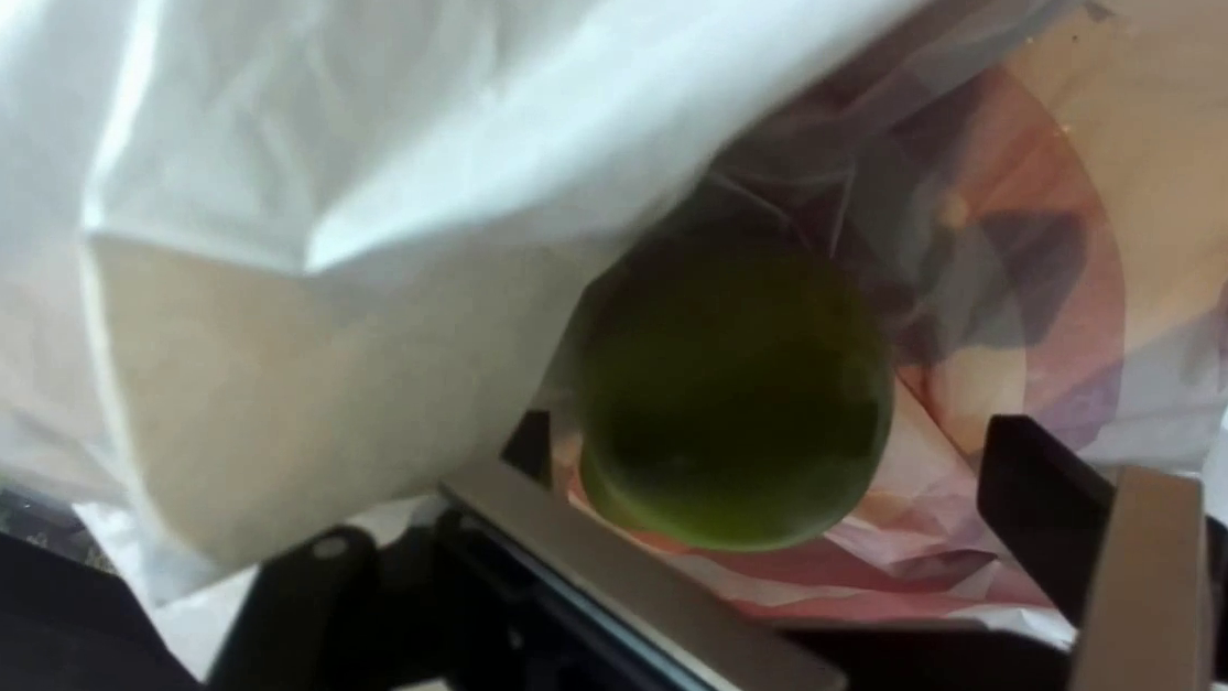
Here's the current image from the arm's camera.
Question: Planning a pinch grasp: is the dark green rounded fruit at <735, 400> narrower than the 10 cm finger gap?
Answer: Yep.

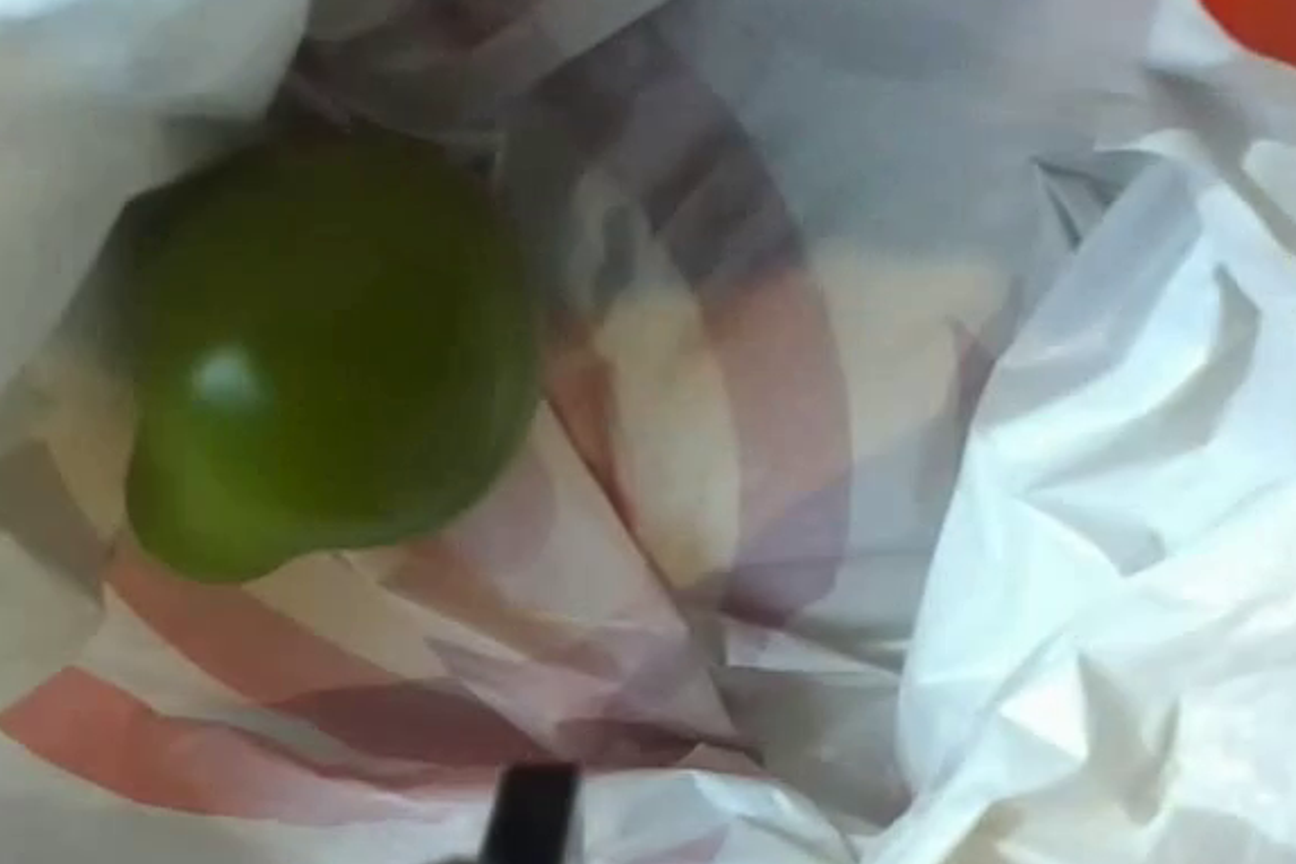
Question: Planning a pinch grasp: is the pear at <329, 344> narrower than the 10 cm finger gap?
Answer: Yep.

